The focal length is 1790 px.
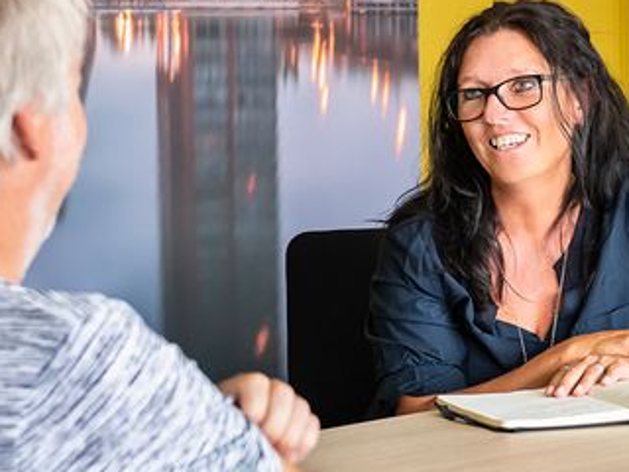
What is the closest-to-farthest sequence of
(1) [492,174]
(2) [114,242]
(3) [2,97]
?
1. (3) [2,97]
2. (1) [492,174]
3. (2) [114,242]

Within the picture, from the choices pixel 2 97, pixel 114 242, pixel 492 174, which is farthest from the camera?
pixel 114 242

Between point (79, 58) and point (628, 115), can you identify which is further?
point (628, 115)

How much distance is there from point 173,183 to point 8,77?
295cm

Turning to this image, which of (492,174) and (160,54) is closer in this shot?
(492,174)

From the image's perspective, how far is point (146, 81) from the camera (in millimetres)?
4291

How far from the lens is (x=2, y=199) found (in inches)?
56.1

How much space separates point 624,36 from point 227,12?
1.38 m

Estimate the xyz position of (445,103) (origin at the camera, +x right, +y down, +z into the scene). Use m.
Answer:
(0.21, -0.22, 2.93)

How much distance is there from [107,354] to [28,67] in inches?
9.1

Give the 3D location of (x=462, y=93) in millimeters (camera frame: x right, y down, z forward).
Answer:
(237, -227, 2845)

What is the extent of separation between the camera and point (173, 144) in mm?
4333

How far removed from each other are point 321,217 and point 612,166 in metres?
1.77

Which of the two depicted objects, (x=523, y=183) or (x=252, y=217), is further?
(x=252, y=217)

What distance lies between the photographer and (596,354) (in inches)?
97.0

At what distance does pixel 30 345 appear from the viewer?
1.34 meters

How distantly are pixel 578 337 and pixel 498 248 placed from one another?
1.03 feet

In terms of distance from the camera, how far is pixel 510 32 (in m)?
2.89

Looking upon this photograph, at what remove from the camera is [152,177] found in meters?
4.28

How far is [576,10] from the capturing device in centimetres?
516

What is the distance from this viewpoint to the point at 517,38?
2887 millimetres

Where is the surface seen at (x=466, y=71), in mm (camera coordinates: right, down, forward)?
(243, -262, 2849)

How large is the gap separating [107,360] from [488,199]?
1.60 metres
